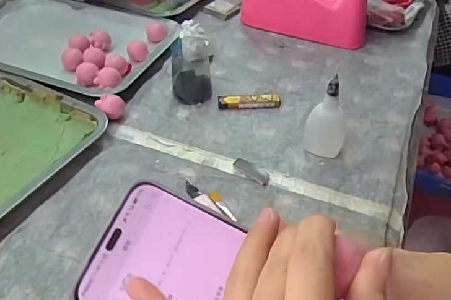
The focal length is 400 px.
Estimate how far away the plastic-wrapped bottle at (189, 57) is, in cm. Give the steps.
Edge pixels: (191, 19), (190, 105)
Actual size ≈ 11.6 cm
Size in the image = √((191 − 190)² + (105 − 19)²) = 86 px
Depth = focal length × actual size / size in the image = 400 × 11.6 / 86 = 54.0 cm
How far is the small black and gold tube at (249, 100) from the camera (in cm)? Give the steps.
Edge pixels: (217, 103), (281, 100)
Actual size ≈ 8.1 cm
Size in the image = √((281 − 217)² + (103 − 100)²) = 64 px
Depth = focal length × actual size / size in the image = 400 × 8.1 / 64 = 50.6 cm
